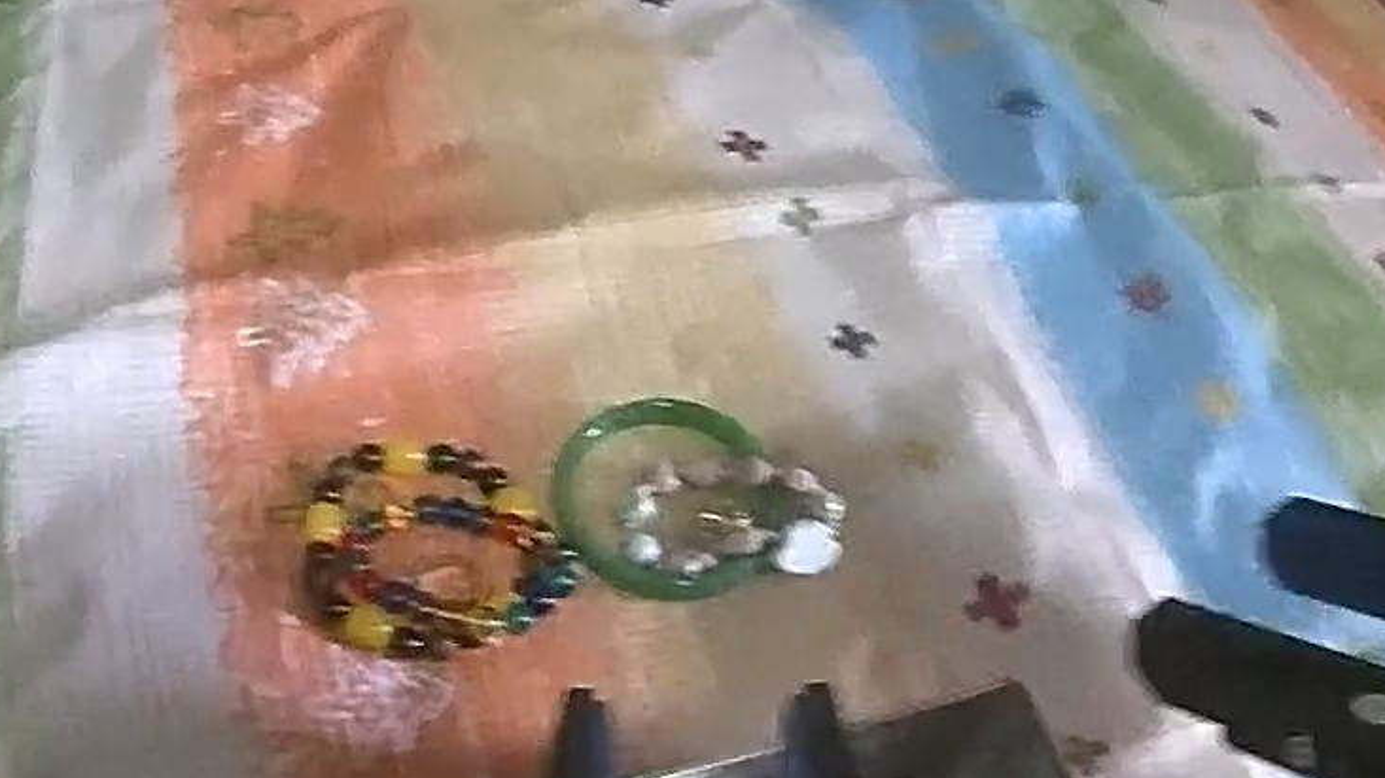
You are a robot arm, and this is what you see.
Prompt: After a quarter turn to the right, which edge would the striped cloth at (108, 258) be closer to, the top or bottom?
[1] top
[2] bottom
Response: [1] top

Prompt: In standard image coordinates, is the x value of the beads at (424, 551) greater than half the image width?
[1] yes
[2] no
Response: [2] no

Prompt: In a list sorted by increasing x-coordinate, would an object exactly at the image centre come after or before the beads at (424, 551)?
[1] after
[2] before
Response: [1] after

